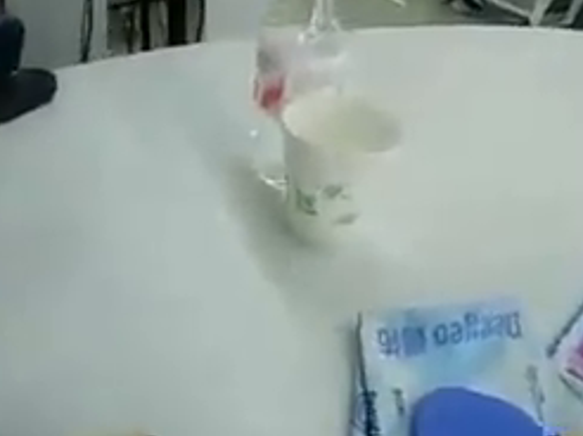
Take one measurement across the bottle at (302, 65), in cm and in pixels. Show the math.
Actual span: about 5.7 cm
Endpoints: (257, 61), (342, 69)
Span in pixels = sqrt((342 - 257)^2 + (69 - 61)^2) = 85 px
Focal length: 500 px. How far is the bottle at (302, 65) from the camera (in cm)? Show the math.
Distance from the camera = focal length * actual span / span in pixels = 500 * 5.7 / 85 = 33.5 cm
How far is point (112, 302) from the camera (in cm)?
27.4
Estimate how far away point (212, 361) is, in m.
0.259
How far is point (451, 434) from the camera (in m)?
0.236
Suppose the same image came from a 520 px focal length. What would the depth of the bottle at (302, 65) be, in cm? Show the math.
Distance from the camera = focal length * actual span / span in pixels = 520 * 5.7 / 85 = 34.9 cm
